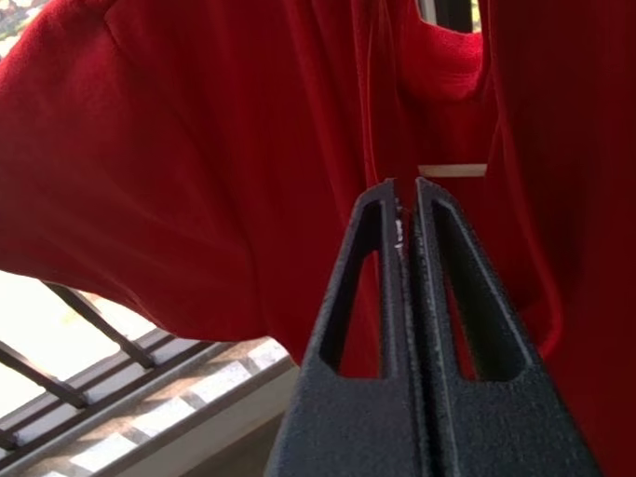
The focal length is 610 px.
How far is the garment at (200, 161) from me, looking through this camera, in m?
0.198 metres.
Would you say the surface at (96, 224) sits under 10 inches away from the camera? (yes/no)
yes
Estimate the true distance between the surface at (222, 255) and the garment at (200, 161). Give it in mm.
Roughly 34 millimetres.
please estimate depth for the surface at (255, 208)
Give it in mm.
About 205 millimetres.
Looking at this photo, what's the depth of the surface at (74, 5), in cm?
17.8 centimetres or so.
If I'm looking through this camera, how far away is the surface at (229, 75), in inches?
It's about 7.4 inches away.
